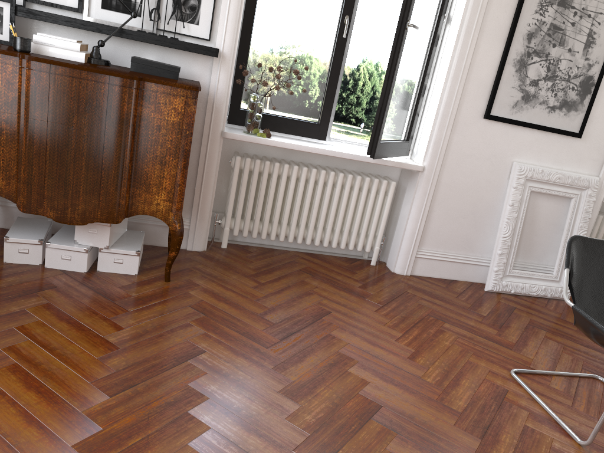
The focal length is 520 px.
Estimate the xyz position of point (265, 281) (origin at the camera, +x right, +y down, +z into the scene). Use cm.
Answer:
(-25, 30, 359)

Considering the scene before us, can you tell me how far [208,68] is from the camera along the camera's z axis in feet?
11.4

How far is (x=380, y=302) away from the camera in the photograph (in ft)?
12.0

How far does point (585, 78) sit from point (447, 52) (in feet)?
3.74

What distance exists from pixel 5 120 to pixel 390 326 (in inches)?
98.4

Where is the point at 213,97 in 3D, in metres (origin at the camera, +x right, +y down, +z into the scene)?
(-0.60, -0.95, 3.53)

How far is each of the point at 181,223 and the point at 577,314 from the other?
2204 millimetres

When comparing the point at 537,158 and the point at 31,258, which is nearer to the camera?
the point at 31,258

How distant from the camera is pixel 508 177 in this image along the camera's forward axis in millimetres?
4216

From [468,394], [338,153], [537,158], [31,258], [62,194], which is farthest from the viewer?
[537,158]

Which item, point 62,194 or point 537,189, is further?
point 537,189

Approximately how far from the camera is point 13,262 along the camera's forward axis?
3102mm

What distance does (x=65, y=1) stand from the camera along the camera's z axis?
10.4 ft

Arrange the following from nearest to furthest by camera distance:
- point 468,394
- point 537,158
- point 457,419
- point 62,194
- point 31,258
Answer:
point 457,419, point 468,394, point 62,194, point 31,258, point 537,158

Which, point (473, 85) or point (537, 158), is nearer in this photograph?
point (473, 85)

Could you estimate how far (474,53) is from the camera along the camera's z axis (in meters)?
3.81

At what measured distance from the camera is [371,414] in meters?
2.39

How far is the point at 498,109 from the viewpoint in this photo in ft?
13.0

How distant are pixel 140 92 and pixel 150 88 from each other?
57mm

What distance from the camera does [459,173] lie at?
13.5 feet

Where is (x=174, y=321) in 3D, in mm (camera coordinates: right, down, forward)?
(-688, 454, 2829)

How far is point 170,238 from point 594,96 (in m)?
3.42

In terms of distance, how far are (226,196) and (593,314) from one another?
105 inches
